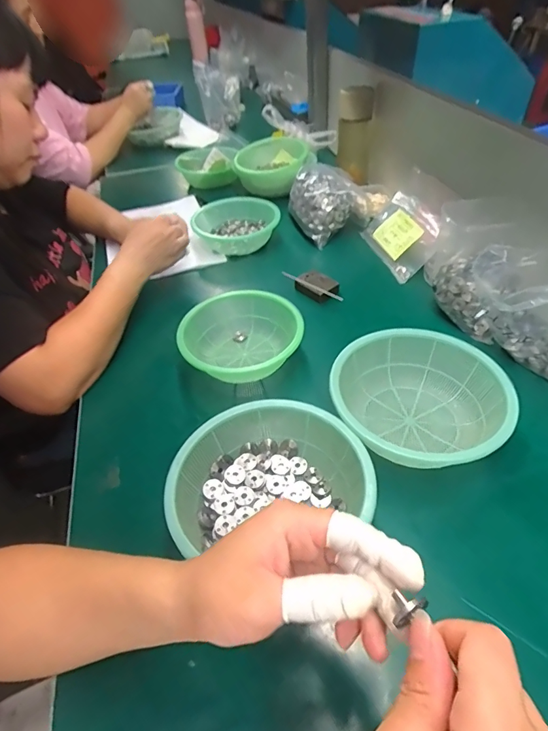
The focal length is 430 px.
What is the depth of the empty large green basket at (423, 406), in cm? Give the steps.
Endpoints: (332, 398), (518, 398)
True size ≈ 20.7 cm
Size in pixels = 518 - 332 = 186 px
Depth = focal length · true size / size in pixels = 430 · 20.7 / 186 = 47.9 cm
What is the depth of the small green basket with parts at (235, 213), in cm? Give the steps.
Endpoints: (190, 224), (280, 219)
True size ≈ 17.4 cm
Size in pixels = √((280 - 190)² + (224 - 219)²) = 90 px
Depth = focal length · true size / size in pixels = 430 · 17.4 / 90 = 83.1 cm
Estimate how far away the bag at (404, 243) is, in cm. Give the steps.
Endpoints: (381, 261), (431, 212)
True size ≈ 12.1 cm
Size in pixels = √((431 - 381)² + (261 - 212)²) = 70 px
Depth = focal length · true size / size in pixels = 430 · 12.1 / 70 = 74.3 cm
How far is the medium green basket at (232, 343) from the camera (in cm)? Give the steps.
Endpoints: (176, 335), (303, 335)
True size ≈ 17.4 cm
Size in pixels = 303 - 176 = 127 px
Depth = focal length · true size / size in pixels = 430 · 17.4 / 127 = 58.9 cm
